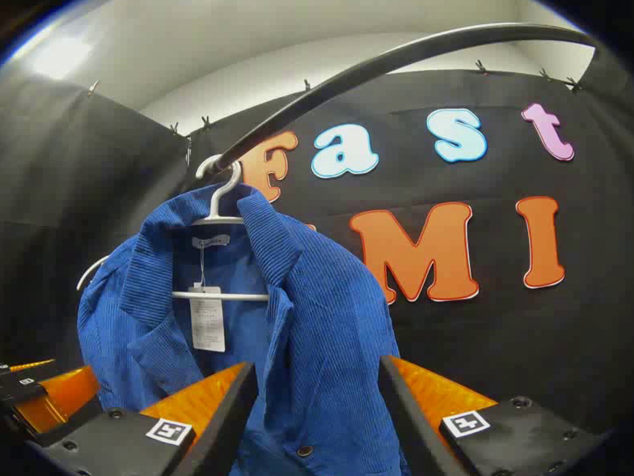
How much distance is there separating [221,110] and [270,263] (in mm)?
1673

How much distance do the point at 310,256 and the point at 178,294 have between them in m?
0.181

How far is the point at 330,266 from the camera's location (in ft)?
0.815

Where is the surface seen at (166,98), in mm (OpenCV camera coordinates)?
(-1392, -1527, 1795)

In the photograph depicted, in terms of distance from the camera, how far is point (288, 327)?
0.738ft

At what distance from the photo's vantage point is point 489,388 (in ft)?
1.751

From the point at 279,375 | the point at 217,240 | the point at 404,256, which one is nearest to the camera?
the point at 279,375

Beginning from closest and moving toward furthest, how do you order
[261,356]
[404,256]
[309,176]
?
1. [261,356]
2. [404,256]
3. [309,176]

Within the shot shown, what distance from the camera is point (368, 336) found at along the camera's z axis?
23.2cm

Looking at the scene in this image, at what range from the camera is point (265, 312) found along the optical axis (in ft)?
0.969

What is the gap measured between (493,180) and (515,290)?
38.7 cm

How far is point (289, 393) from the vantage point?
22.5cm

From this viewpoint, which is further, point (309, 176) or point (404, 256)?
point (309, 176)

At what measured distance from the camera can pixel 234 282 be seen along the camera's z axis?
12.30 inches

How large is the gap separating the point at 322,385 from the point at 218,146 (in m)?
1.105

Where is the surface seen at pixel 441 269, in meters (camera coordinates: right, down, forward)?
(0.365, 0.099, 0.692)

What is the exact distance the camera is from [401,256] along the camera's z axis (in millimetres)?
747

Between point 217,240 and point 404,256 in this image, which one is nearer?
point 217,240

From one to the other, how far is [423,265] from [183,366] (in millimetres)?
672

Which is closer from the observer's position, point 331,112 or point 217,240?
point 217,240

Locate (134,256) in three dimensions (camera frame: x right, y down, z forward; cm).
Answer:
(-19.8, 2.0, 23.0)

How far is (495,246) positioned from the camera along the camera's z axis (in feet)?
2.082

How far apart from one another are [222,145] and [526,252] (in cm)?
122.6
